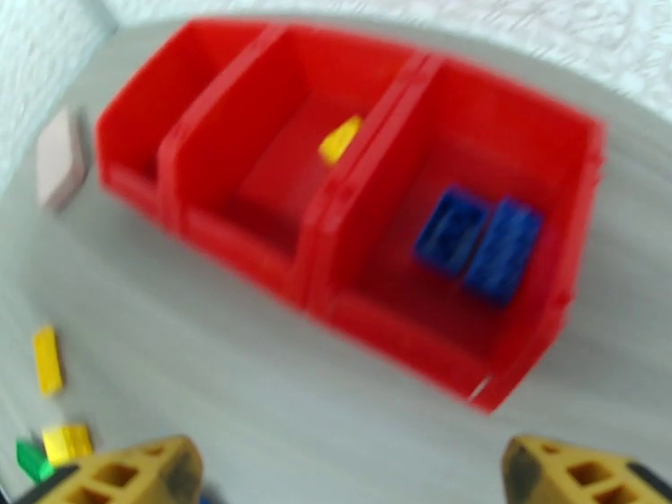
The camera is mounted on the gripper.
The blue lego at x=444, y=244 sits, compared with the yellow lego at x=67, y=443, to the right in the photo.
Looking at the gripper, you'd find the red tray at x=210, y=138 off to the left in this shot.
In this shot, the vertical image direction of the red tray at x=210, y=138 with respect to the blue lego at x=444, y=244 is up.
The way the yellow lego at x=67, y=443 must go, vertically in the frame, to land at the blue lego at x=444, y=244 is up.
